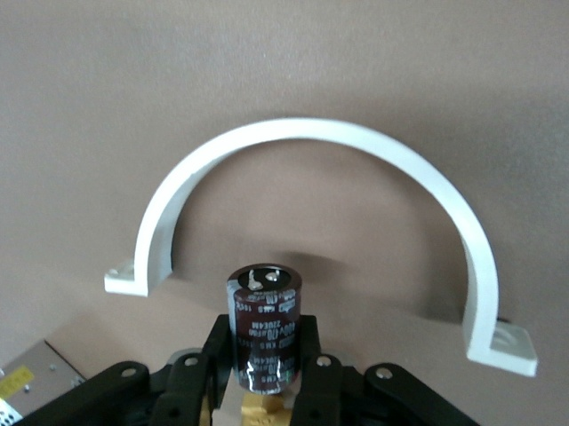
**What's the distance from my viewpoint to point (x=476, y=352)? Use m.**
It's 0.140 metres away.

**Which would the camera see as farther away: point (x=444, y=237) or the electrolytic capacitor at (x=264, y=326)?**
Point (x=444, y=237) is further.

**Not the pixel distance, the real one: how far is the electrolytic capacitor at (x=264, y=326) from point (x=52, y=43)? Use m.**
Roughly 0.167 metres.

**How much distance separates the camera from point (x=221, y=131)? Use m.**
Point (x=221, y=131) sits about 0.161 metres away.

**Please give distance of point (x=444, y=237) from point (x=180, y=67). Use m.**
Just about 0.141 metres.

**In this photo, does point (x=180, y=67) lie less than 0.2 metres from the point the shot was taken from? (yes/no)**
yes

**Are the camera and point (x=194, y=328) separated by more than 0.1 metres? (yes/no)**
yes

